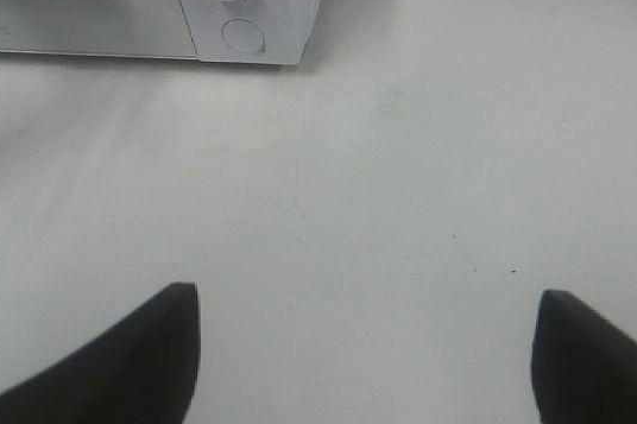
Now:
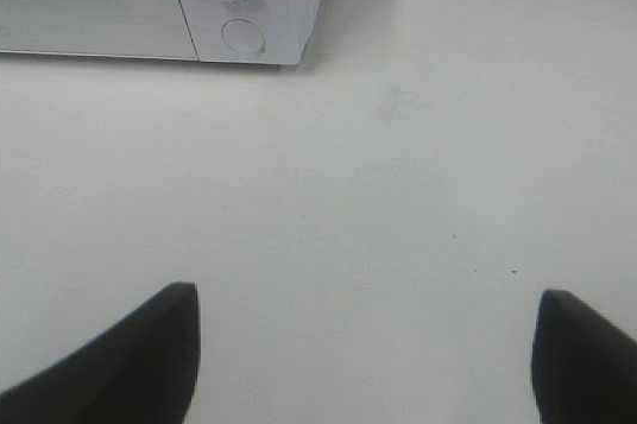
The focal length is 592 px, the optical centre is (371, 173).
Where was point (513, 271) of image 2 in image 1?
[514, 271]
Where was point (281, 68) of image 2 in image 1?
[281, 68]
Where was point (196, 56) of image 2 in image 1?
[196, 55]
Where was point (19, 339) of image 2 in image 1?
[20, 339]
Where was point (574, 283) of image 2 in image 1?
[574, 283]
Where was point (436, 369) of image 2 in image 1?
[436, 370]
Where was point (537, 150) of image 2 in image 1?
[537, 150]
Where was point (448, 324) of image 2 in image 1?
[448, 325]
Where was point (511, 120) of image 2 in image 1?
[511, 120]
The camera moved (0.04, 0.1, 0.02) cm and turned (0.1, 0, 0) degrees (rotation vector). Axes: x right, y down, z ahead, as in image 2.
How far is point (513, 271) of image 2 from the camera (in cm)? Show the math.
In image 1: (514, 271)
Lens distortion: small
Without the rotation = (514, 271) rotated by (-0.1, 0, 0) degrees = (514, 272)
Parallax in x = 514 - 513 = 1 px, too small to triangulate
Depth ≈ 40.3 cm
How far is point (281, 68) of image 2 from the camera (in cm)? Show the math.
In image 1: (281, 68)
Lens distortion: small
Without the rotation = (281, 68) rotated by (-0.1, 0, 0) degrees = (281, 69)
Parallax in y = 69 - 68 = 1 px, too small to triangulate
Depth ≈ 55.0 cm
